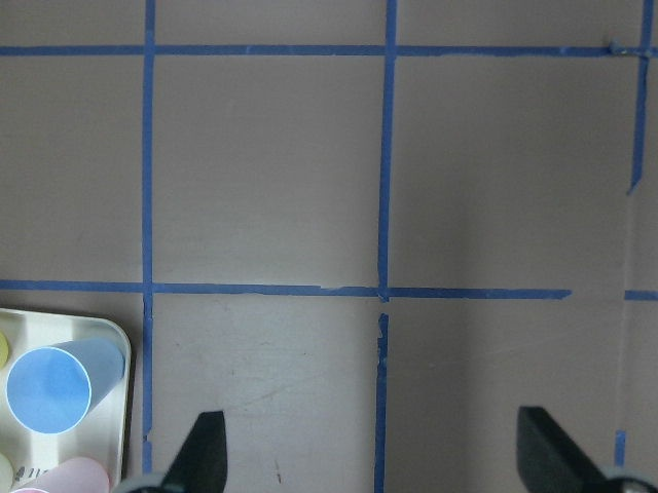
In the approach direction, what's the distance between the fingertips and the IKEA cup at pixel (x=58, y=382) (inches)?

11.4 in forward.

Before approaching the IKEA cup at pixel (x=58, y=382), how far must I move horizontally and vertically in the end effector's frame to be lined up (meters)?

The in-plane displacement from the gripper axis to the IKEA cup at pixel (x=58, y=382) amounts to 0.277 m left and 0.103 m down.

